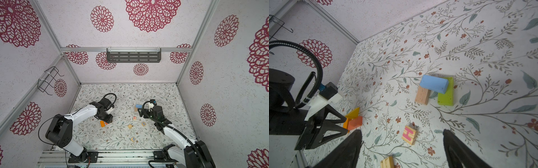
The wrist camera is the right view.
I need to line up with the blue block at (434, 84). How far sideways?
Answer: Right by 7.4 centimeters.
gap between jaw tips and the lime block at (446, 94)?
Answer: Approx. 14.9 centimeters.
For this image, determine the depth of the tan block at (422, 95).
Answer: Approx. 23.6 centimeters.
